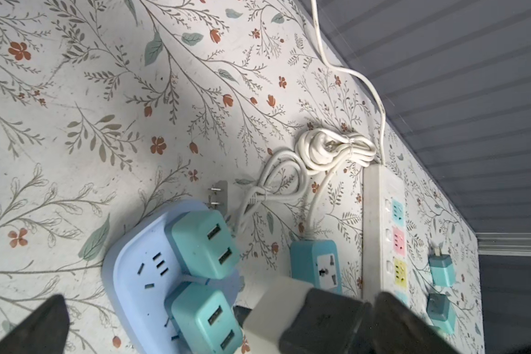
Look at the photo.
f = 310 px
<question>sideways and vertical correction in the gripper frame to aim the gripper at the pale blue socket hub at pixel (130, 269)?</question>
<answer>left 2.5 in, then down 3.5 in</answer>
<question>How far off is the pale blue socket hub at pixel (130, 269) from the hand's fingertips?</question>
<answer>5.7 in</answer>
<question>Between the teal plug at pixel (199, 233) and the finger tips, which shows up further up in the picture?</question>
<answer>the teal plug at pixel (199, 233)</answer>
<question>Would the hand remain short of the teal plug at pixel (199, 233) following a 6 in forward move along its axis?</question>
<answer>no</answer>
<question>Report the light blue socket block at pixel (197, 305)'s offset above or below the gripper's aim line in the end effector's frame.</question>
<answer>down 3.8 in</answer>
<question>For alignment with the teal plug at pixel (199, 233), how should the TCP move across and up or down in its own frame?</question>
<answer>left 0.5 in, then down 2.4 in</answer>
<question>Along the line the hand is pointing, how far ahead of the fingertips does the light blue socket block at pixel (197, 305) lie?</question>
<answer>2.8 in</answer>
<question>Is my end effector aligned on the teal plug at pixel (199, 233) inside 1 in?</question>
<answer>no</answer>
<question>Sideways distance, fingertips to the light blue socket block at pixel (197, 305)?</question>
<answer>left 0.5 in</answer>
